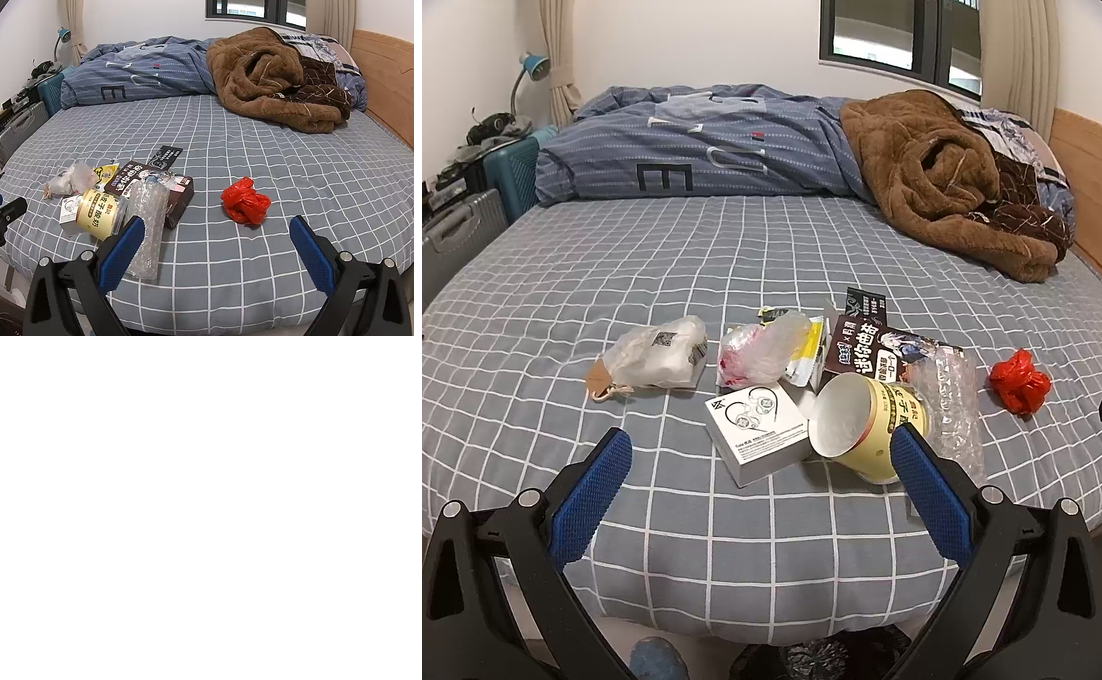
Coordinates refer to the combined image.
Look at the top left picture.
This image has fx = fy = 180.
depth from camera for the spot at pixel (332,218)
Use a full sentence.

The spot at pixel (332,218) sits 11.2 inches from the camera.

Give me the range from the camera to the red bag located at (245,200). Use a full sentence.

Relative to the camera, the red bag located at (245,200) sits at a depth of 10.6 inches.

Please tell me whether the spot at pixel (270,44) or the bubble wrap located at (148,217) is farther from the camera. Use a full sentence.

Depth comparison of the spot at pixel (270,44) and the bubble wrap located at (148,217): the farther is the spot at pixel (270,44).

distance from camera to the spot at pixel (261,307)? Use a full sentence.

The picture puts the spot at pixel (261,307) at a depth of 7.4 inches.

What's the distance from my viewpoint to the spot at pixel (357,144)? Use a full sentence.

Measured from the camera, the spot at pixel (357,144) is 19.5 inches away.

